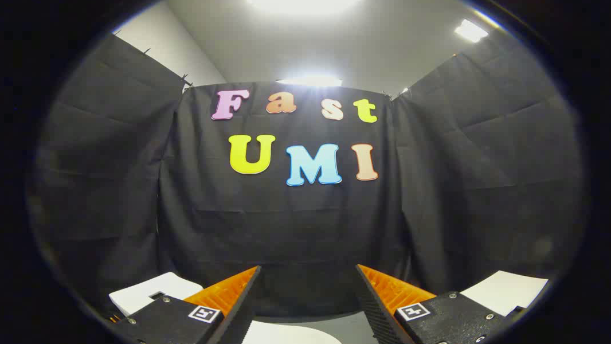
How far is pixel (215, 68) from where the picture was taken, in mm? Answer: Looks like 2790 millimeters.
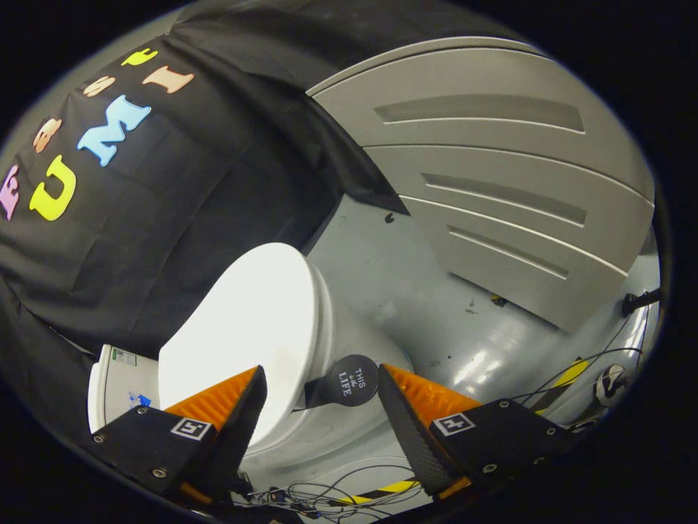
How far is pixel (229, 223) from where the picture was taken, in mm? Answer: Looks like 949 millimeters.
